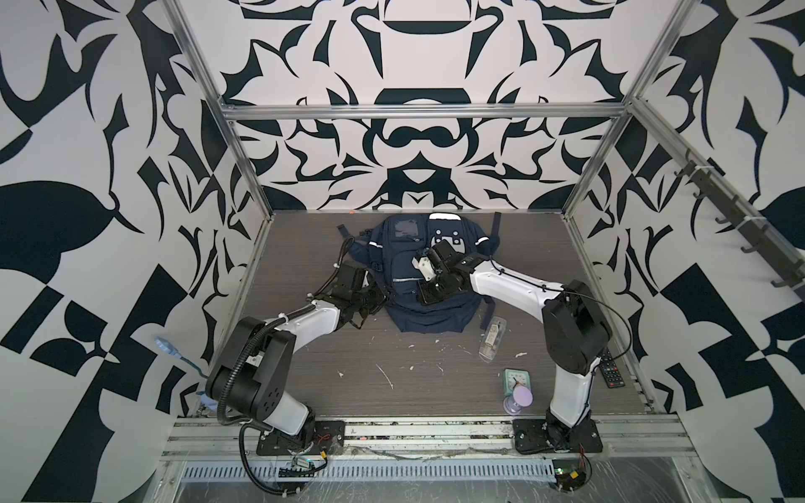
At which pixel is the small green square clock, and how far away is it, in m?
(513, 378), 0.828 m
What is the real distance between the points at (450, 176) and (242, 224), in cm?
76.4
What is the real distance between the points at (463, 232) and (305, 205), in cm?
63.5
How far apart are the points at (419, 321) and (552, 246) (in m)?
0.600
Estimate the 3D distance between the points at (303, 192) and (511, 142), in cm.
77.6
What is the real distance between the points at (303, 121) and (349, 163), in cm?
19.8
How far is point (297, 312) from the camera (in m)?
0.571
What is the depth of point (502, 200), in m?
1.267
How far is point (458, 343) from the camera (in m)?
0.907
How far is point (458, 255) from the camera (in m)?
0.754
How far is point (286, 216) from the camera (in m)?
1.244
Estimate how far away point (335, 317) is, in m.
0.647
